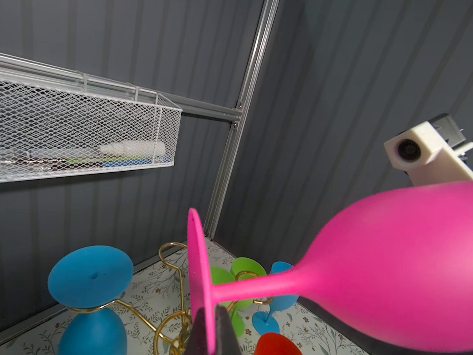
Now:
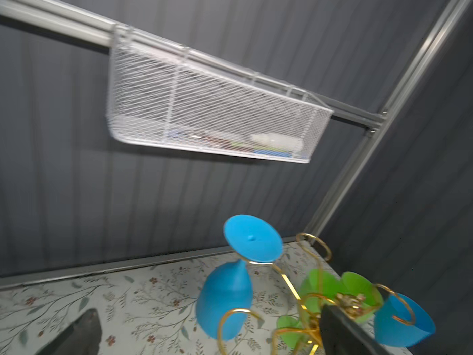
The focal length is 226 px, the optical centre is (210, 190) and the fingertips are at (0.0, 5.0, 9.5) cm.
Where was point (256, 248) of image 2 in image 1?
[97, 287]
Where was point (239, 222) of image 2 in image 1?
[73, 260]
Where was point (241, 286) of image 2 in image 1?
[107, 337]
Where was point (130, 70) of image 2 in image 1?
out of view
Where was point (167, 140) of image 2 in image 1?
out of view
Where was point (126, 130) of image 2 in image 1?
out of view
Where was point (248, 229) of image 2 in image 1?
[87, 266]
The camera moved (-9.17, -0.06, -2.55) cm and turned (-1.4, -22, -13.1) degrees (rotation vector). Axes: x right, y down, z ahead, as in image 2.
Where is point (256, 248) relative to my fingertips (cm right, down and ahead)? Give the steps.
Match in image 1: (97, 287)
Lens distortion: small
With the camera's turn undone = (97, 287) rotated by (1.4, 22, 13.1) degrees = (176, 254)
Parallax in x = 176 - 256 = -80 px
Pixels from centre = 176 - 210 = -34 px
Depth = (focal length × move right - pixels from centre × move ahead) / parallax = (226 × (-9.17) - (-34) × (-2.55)) / (-80) = (-2072.42 - 86.7) / (-80) = -2159.12 / (-80) = 27.0 cm
Right of the camera ≈ 5.5 cm
Down from the camera ≈ 6.4 cm
Offset = (right, down, depth) - fingertips = (5.5, 6.4, 27.0) - (0.0, 5.0, 9.5) = (5.5, 1.4, 17.5) cm
Between the fingers? no
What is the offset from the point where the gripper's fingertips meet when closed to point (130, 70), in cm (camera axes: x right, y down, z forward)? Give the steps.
Match in image 1: out of view, so can't triangulate
Depth ≈ 26.4 cm
Right of the camera ≈ -9.4 cm
Down from the camera ≈ -13.1 cm
Offset = (right, down, depth) - fingertips = (-9.4, -13.1, 26.4) - (0.0, 5.0, 9.5) = (-9.4, -18.1, 16.9) cm
Between the fingers? no
